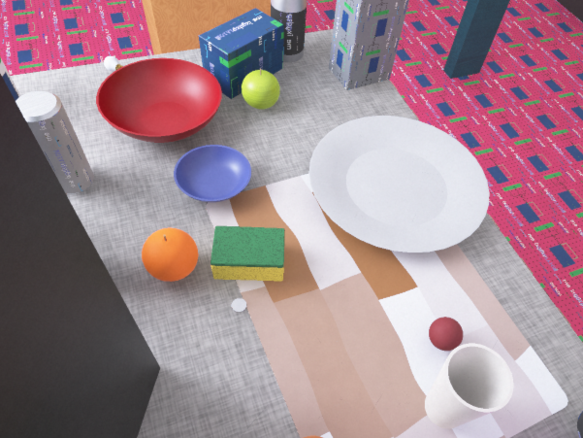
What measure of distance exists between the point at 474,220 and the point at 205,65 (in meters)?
0.497

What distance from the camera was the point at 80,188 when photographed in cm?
66.3

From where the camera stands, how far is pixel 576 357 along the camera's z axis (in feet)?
1.790

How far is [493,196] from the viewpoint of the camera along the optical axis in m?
1.708

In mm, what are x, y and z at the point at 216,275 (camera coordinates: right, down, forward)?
(-91, 70, 584)

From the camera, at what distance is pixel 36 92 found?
58.8 centimetres

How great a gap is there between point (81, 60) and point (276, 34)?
156.4cm

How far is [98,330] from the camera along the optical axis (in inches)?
14.12

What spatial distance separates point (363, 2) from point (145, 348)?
56.9 cm

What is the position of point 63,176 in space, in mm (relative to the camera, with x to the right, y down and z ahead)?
(-294, -54, 636)

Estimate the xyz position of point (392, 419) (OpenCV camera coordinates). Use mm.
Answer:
(110, 218, 495)

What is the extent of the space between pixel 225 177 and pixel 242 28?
0.858ft

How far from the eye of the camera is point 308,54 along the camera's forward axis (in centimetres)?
89.4

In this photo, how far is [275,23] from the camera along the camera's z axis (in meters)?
0.797

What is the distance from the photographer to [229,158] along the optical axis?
70.2 centimetres

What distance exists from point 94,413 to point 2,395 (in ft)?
0.426

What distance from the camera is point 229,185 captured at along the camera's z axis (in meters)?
0.684
